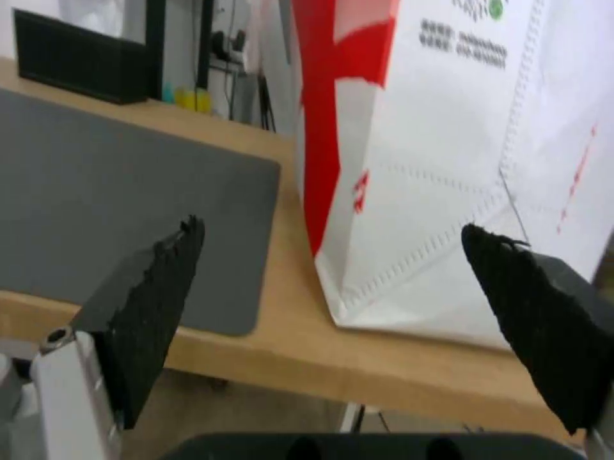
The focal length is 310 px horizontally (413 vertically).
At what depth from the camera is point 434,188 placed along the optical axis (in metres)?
0.208

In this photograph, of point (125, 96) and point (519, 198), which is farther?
point (125, 96)

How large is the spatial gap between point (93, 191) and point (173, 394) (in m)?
0.901

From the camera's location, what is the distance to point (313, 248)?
0.837ft

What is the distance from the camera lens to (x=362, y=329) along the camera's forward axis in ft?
0.764

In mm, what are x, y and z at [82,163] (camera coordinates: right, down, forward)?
(-260, -56, 356)

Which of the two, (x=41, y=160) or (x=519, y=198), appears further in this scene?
(x=41, y=160)

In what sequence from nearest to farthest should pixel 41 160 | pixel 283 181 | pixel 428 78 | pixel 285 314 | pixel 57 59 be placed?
pixel 428 78 → pixel 285 314 → pixel 41 160 → pixel 283 181 → pixel 57 59

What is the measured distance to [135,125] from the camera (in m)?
0.549

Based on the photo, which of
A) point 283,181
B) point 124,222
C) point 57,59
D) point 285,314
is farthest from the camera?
point 57,59

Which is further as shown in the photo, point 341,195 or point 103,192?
point 103,192

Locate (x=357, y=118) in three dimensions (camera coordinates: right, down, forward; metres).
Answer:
(0.033, -0.055, 0.207)

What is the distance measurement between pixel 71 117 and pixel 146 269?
52.1cm

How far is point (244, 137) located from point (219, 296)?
0.473 m

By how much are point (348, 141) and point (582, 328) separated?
158 mm

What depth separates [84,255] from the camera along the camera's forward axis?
0.232m

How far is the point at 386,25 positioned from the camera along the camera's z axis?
0.187 meters

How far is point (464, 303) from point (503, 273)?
136 millimetres

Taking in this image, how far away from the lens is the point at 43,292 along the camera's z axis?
19.7cm

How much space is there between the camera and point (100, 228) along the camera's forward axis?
0.265 metres

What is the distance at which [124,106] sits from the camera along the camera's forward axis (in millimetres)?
634

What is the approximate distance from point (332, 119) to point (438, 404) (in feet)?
0.535

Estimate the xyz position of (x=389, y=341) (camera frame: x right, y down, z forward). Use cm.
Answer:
(6.0, 6.3, 22.9)
